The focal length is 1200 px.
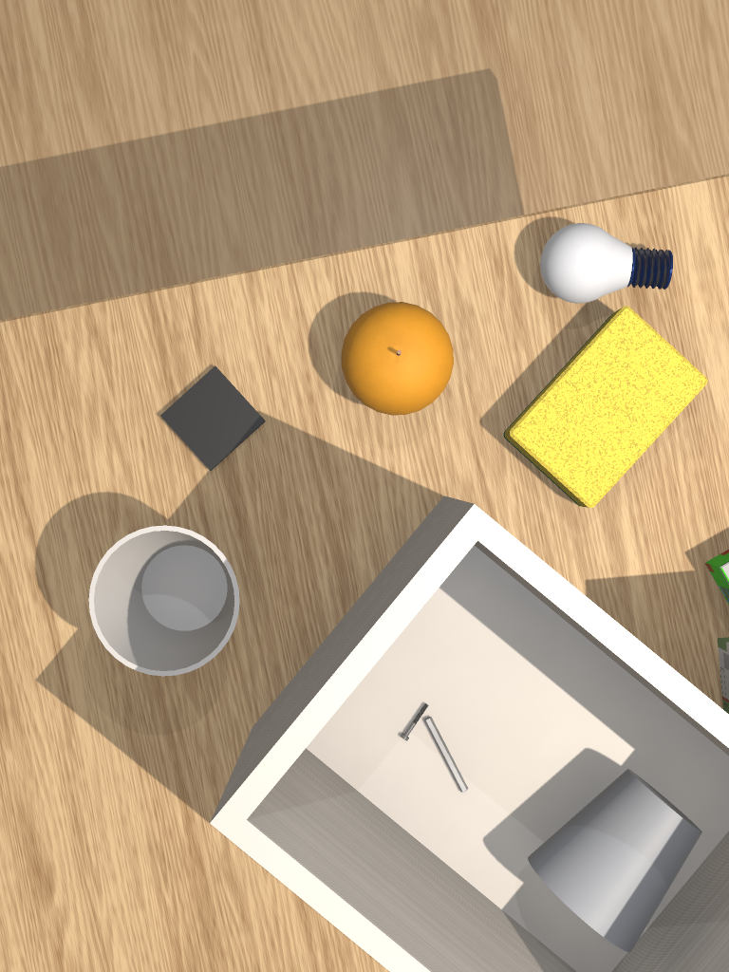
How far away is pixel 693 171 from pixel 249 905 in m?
1.265

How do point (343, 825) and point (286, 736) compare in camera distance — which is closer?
point (286, 736)

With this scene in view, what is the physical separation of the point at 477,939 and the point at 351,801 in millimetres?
117

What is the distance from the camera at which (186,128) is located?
5.534 ft

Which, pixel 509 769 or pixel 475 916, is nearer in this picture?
pixel 475 916

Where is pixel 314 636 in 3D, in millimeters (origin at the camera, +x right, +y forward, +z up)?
(-33, 798, -100)

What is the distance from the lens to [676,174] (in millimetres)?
1688

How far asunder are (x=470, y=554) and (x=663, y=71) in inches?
45.11

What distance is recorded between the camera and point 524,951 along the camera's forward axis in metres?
0.743

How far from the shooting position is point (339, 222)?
1.688 meters

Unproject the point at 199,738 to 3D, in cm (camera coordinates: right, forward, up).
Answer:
(-11.0, 79.8, -16.8)

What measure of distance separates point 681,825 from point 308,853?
253 mm

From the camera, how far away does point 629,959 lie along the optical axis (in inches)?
31.01

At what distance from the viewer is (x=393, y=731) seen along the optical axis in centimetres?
79.5

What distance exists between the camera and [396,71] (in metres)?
1.686

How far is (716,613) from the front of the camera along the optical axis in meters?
0.798

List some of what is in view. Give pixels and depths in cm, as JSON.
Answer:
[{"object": "cup", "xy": [164, 601], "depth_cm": 79.4}]

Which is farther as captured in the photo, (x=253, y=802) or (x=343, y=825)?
(x=343, y=825)
